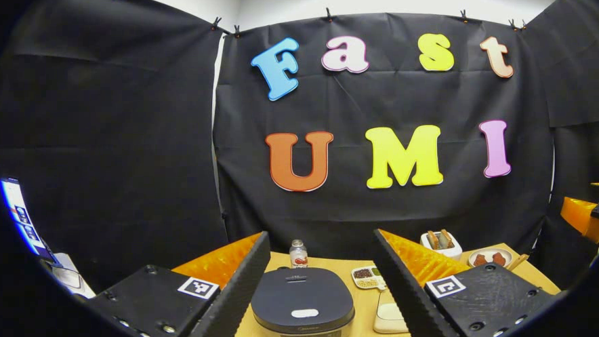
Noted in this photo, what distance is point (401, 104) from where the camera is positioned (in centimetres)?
83.7

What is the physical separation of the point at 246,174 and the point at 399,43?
1073 mm

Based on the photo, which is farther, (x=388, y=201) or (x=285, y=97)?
(x=285, y=97)

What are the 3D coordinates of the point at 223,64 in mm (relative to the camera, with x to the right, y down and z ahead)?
(-463, -661, 1076)

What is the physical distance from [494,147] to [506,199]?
0.303 meters

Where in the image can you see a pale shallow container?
(389, 319)

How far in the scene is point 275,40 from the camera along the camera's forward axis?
1.015 meters

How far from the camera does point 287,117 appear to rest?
102.3cm

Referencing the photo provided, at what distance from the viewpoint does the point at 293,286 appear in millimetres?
430

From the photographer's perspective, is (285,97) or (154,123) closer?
(154,123)

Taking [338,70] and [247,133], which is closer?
[338,70]

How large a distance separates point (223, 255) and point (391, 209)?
88.0 centimetres

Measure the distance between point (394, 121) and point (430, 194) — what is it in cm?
40.7

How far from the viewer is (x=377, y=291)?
544 mm

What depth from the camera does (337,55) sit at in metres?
0.920

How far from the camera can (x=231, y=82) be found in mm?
1082

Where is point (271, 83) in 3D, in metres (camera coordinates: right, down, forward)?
(-0.155, -0.489, 1.036)

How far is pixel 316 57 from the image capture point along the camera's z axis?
0.959 meters
